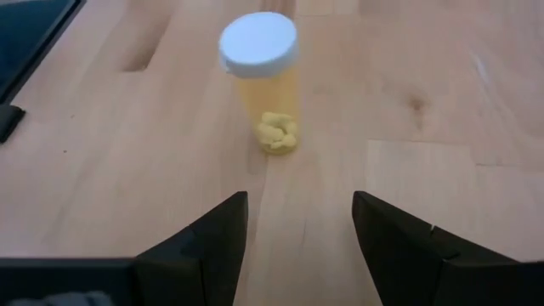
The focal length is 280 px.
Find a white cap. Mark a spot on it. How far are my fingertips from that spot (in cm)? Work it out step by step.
Where the fingertips would meet: at (300, 201), depth ≈ 10.9 cm
White cap: at (257, 42), depth ≈ 9.0 cm
Forward = object depth - fingertip depth = 9.0 - 10.9 = -1.9 cm
Right of the fingertips ≈ -1.6 cm
Down from the fingertips ≈ -5.5 cm
Straight-line distance = √(forward² + right² + down²) = √((-1.9)² + (-1.6)² + (-5.5)²) = 6.0 cm
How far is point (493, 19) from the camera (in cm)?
16.3
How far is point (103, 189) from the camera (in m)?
0.144
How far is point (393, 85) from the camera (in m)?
0.150
